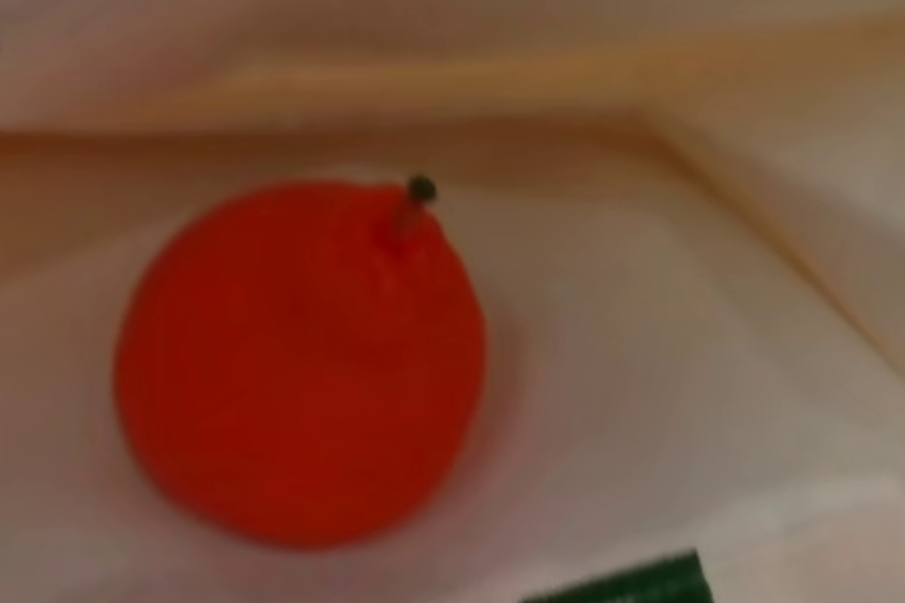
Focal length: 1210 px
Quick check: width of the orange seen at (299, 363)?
3.3 inches
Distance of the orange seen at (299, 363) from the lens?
10.2 inches
